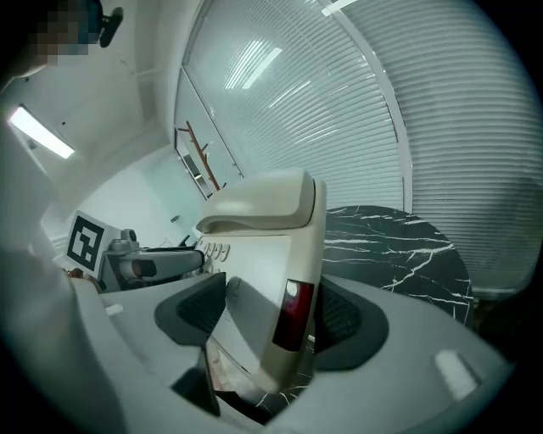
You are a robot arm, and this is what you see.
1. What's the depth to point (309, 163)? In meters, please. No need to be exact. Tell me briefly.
From the lens, point (309, 163) is about 0.65 metres away.
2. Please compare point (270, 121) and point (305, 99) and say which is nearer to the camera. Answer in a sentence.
Checking point (270, 121) against point (305, 99), the one with less depth is point (305, 99).
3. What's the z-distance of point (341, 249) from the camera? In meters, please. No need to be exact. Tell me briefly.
The camera depth at point (341, 249) is 0.40 metres.
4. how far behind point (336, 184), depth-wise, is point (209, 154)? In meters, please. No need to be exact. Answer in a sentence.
From the viewpoint, point (209, 154) is farther than point (336, 184) by approximately 0.70 metres.
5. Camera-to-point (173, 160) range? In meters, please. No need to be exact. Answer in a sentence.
From the look of it, point (173, 160) is 2.44 metres from the camera.
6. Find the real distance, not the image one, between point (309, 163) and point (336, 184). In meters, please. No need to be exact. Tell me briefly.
Point (309, 163) and point (336, 184) sit about 0.18 metres from each other.
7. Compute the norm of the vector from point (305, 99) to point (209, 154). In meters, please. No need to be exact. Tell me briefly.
distance from point (305, 99) to point (209, 154) is roughly 1.22 metres
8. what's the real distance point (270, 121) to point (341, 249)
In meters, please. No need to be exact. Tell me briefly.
The 3D distance between point (270, 121) and point (341, 249) comes to 0.73 metres.
